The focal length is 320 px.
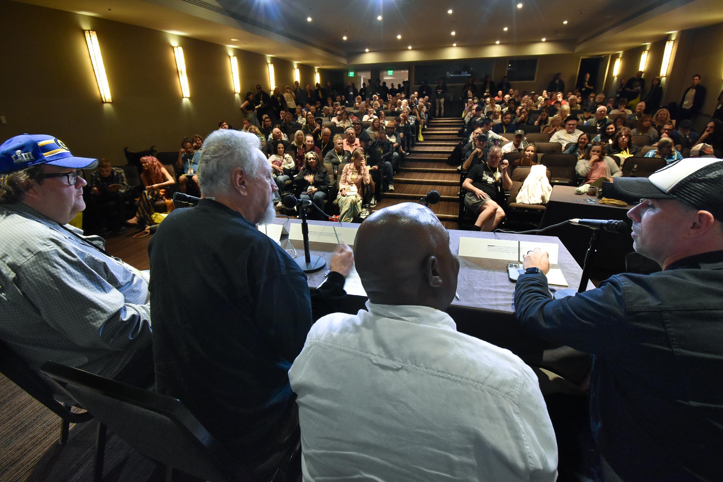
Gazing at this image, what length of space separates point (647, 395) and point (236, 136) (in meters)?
1.41

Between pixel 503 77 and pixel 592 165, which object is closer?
pixel 592 165

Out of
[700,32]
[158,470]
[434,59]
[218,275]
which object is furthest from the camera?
[434,59]

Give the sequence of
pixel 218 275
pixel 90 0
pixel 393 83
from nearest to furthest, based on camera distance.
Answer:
pixel 218 275 < pixel 90 0 < pixel 393 83

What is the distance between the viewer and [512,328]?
1.56m

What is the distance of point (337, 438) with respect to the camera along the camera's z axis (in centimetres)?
53

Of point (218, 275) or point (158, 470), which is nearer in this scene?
point (218, 275)

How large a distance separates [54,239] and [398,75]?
61.3ft

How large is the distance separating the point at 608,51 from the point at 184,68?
14641mm

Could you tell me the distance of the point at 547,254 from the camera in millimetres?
1410

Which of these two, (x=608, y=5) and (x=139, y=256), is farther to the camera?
(x=608, y=5)

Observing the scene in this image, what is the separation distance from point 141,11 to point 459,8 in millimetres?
7447

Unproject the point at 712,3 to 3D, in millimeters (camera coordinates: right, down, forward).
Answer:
(6532, -4424, 5895)

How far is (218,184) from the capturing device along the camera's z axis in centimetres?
105

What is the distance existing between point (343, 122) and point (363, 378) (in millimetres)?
7780

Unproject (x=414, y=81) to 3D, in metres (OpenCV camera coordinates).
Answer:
(2.70, -8.15, 16.17)

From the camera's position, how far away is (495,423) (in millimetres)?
459

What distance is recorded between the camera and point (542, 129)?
6680mm

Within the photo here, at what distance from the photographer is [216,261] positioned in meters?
0.89

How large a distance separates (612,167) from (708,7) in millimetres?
5538

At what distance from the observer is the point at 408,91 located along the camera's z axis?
1523 cm

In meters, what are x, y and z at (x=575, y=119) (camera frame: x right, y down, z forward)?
(3.72, -2.10, 5.50)

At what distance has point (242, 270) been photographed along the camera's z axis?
90 centimetres
